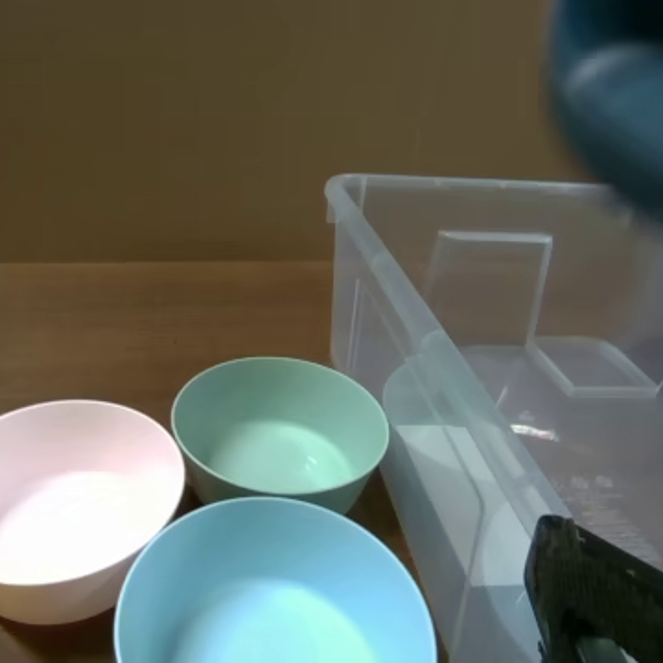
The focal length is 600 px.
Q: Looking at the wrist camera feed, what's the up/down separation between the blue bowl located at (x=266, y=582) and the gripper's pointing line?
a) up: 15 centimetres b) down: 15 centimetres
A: b
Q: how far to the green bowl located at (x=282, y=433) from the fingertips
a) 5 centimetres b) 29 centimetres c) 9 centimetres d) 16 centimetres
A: b
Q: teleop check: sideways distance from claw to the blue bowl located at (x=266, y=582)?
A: Right: 1 centimetre
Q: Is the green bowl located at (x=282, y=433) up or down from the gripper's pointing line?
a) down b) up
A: a
